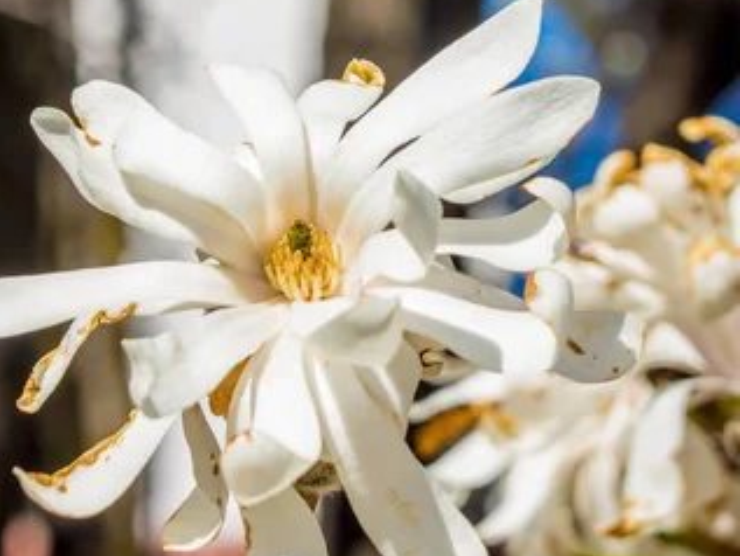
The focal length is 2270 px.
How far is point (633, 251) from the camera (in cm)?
41.7
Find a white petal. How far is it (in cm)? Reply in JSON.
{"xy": [89, 295], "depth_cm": 32.2}
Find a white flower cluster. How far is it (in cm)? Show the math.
Position in the image: (313, 302)
Edges: (57, 512), (570, 78)
Span in the image = √((570 − 57)² + (512 − 78)²) = 672 px
True span ≈ 9.5 cm
Distance from the camera = focal length × true span / span in the image = 2270 × 9.5 / 672 = 32.1 cm
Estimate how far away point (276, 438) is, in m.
0.303
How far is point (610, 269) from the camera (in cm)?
41.4
